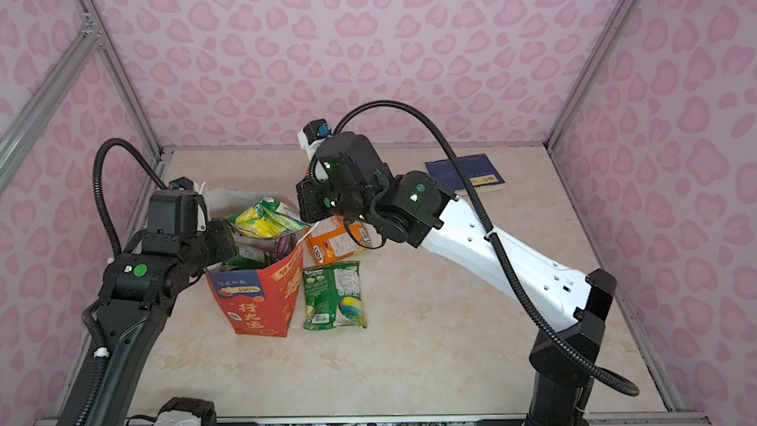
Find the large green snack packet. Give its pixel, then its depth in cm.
(332, 292), 90.0 cm
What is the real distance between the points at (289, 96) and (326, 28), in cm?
22.0
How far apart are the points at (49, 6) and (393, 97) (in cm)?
80.1
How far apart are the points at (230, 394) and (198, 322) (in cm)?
16.9
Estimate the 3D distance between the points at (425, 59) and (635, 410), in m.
0.860
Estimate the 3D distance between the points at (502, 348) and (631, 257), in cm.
39.8
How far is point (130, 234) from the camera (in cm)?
108.6
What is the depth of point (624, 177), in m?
0.991
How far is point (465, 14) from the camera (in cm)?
96.4
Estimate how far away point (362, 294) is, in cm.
93.5
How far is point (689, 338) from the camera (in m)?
0.818
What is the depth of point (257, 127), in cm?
120.7
